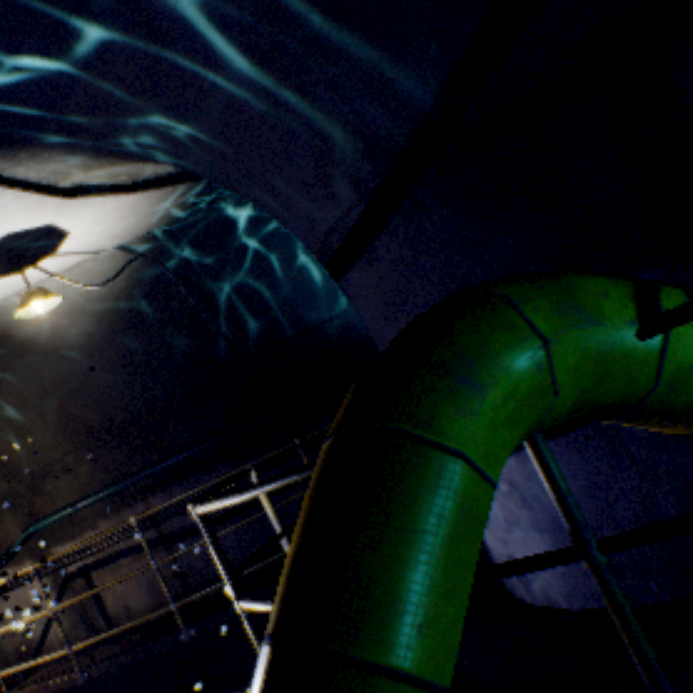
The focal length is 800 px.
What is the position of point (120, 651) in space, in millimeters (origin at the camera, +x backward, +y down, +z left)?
(-8023, 3256, 2412)

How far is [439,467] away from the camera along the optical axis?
1815 mm

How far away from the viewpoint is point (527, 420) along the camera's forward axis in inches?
79.7

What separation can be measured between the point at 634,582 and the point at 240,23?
3.04m

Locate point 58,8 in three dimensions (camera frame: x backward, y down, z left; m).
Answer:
(-3.60, -1.56, 1.34)

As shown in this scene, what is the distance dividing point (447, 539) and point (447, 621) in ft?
0.57

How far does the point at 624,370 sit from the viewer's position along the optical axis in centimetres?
219

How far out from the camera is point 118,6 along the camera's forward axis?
359 centimetres

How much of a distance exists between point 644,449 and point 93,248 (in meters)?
5.48

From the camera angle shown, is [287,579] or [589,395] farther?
[589,395]

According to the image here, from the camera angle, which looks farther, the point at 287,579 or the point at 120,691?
the point at 120,691

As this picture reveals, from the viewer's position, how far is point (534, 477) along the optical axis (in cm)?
396

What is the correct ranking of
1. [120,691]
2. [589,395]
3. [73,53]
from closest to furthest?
[589,395] < [73,53] < [120,691]

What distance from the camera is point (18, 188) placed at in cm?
548

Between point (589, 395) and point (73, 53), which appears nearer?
point (589, 395)

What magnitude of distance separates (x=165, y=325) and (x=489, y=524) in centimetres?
551

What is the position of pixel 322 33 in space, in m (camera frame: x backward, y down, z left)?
(-3.57, -1.35, 0.13)

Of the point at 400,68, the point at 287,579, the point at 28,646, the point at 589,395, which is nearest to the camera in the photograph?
the point at 287,579

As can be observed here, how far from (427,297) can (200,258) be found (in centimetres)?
526

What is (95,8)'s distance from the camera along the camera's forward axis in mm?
3601

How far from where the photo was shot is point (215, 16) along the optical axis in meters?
3.60

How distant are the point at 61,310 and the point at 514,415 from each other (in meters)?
7.17

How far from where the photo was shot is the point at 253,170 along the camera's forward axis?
4.40m
